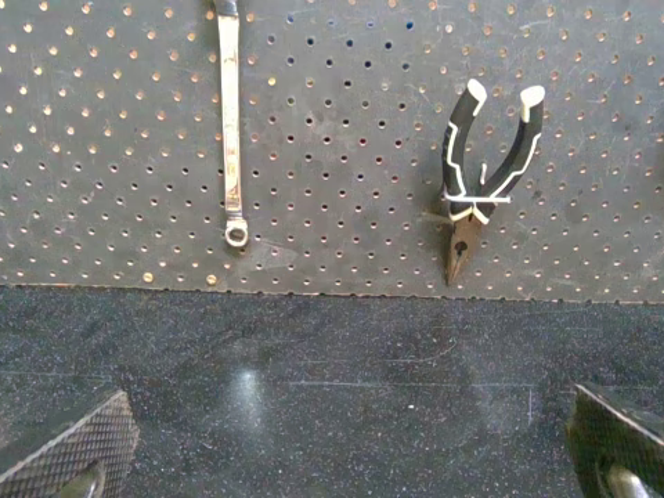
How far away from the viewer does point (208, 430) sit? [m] 0.269
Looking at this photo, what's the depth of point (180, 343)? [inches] 13.0
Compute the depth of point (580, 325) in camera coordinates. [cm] 36.7
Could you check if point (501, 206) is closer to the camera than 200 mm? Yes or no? No
